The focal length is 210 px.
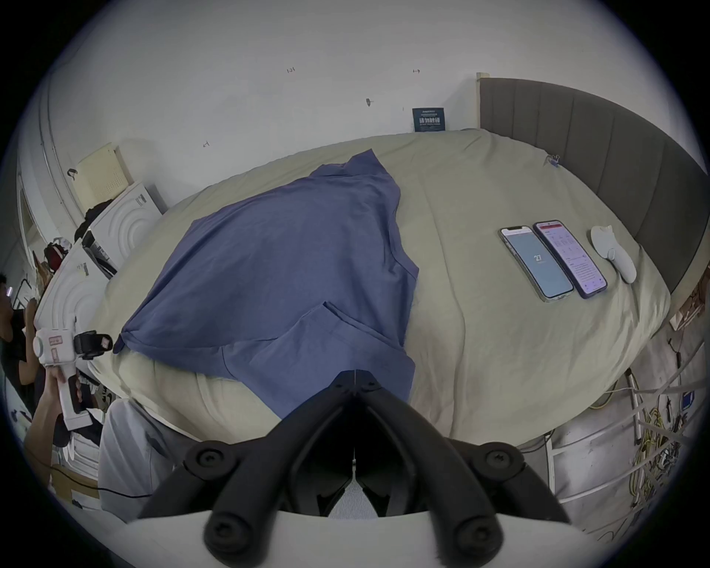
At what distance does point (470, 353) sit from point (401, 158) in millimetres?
561

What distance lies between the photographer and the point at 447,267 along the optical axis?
266mm

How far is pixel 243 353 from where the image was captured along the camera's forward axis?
230 millimetres

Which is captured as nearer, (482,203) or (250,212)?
(482,203)

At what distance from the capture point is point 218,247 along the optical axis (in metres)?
0.392

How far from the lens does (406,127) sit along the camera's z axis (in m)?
0.909

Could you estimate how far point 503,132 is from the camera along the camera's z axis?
59.7 centimetres

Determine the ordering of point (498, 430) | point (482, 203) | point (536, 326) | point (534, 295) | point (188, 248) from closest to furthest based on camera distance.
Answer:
point (498, 430) → point (536, 326) → point (534, 295) → point (482, 203) → point (188, 248)

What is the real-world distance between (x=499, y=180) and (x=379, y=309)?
440mm

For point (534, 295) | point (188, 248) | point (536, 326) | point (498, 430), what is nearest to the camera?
point (498, 430)

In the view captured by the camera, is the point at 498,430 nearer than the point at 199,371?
Yes

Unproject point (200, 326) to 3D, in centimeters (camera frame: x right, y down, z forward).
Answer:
(-23.4, 6.4, 25.8)

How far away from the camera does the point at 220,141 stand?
0.897 meters

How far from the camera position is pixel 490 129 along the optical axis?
68.0 centimetres

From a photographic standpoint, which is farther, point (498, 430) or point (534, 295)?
point (534, 295)

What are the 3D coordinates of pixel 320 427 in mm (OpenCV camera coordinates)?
(-12, 51, 64)

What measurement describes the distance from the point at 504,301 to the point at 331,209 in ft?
1.074

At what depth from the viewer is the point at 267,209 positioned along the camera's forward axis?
44.7 cm

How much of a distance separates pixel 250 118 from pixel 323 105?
41.3cm

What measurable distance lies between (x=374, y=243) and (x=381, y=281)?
0.234 feet

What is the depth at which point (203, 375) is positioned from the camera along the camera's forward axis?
22.6 centimetres

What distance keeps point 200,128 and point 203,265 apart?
3.895 feet

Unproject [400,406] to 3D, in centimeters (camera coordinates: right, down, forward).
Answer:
(1.8, 4.9, 7.3)
